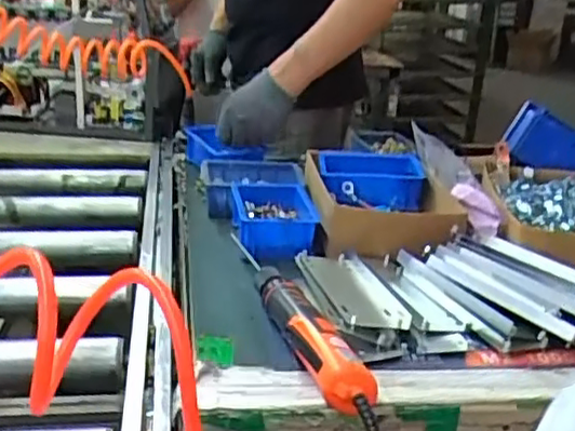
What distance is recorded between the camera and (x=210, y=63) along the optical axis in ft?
6.252

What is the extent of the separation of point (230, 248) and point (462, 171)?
344 mm

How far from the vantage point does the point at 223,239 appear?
37.56 inches

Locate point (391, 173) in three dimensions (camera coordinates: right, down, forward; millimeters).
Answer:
(150, -61, 1039)

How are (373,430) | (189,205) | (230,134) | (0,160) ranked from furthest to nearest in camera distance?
(0,160), (230,134), (189,205), (373,430)

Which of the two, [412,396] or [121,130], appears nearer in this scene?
[412,396]

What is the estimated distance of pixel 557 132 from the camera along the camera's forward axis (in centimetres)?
110.6

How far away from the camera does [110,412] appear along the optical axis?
1.063 meters

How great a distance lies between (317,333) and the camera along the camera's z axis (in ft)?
2.074

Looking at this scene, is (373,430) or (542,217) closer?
(373,430)

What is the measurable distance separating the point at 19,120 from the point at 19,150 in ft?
0.620

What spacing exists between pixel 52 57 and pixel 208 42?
17.11 inches

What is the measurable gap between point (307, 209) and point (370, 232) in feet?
0.474

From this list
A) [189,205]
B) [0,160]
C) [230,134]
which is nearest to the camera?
[189,205]

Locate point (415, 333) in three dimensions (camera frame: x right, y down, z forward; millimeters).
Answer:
(125, 115, 702)

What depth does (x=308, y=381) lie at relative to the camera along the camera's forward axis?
24.58 inches

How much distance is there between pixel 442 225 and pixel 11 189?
2.593ft

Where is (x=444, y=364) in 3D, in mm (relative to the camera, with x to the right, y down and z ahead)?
(149, 141, 681)

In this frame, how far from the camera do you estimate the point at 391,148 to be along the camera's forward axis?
50.04 inches

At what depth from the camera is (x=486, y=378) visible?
0.662 meters

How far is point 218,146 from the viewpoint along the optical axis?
1.229 meters

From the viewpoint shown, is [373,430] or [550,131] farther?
[550,131]

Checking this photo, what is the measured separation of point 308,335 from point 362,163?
1.575 ft
